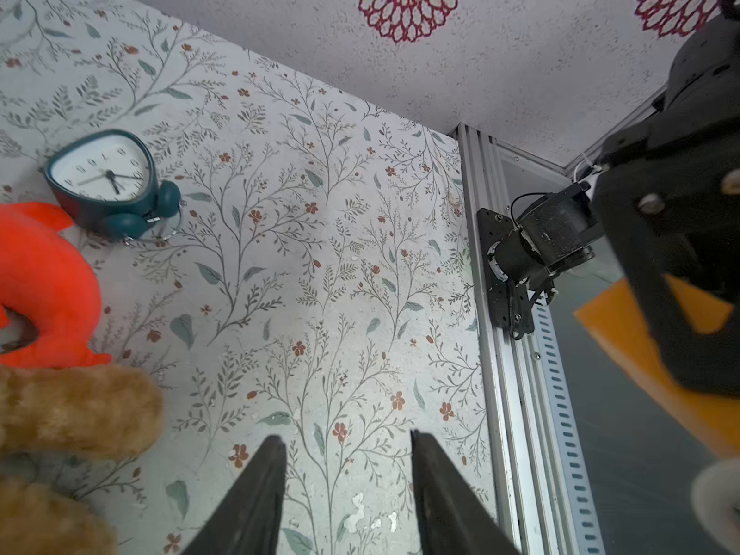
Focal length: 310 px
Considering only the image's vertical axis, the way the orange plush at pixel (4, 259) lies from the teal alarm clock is down.
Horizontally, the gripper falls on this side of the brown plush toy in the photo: right
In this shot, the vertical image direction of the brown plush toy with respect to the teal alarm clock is down.
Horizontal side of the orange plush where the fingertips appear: right
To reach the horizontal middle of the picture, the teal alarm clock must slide right.
